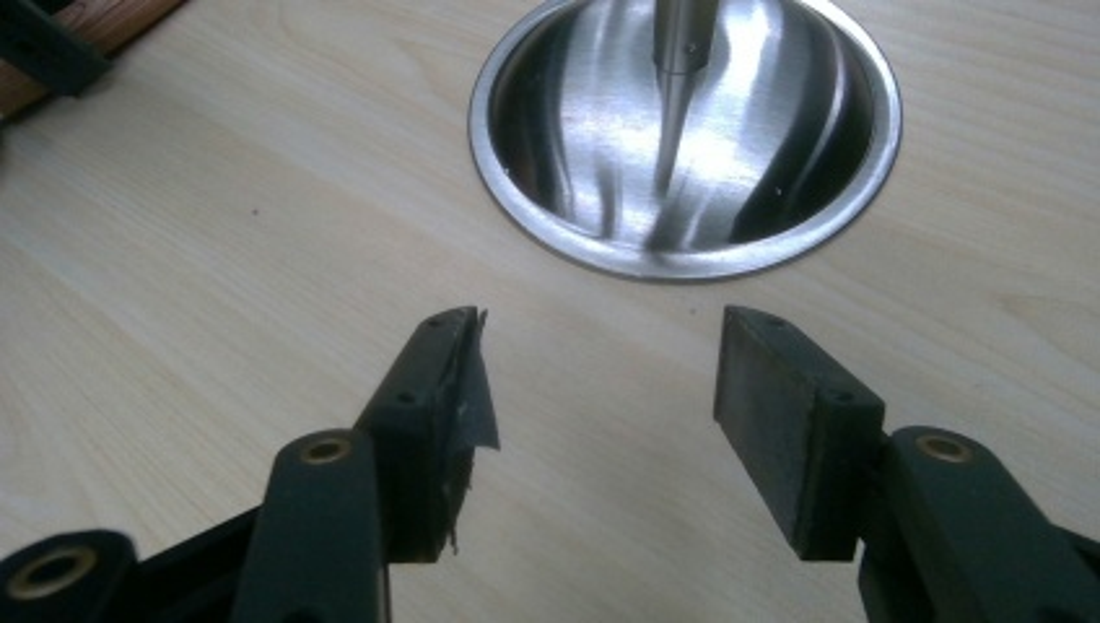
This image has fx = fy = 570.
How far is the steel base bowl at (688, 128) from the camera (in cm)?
18.4
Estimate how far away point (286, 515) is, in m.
0.06
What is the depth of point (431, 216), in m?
0.19
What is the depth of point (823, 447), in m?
0.07
